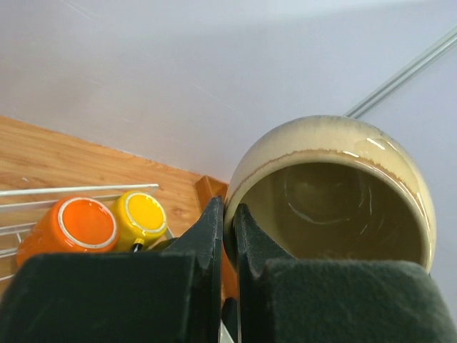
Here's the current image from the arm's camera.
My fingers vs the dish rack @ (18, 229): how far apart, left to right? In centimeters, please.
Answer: Left: 26.7 centimeters.
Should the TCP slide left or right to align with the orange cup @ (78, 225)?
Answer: Left.
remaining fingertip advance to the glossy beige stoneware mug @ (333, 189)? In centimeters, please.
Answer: 2.4 centimeters.
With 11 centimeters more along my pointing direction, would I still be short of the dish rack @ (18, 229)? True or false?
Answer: False.
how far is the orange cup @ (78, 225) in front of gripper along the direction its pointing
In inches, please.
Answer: 2.7 inches.
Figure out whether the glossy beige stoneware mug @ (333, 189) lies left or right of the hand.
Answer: Right.
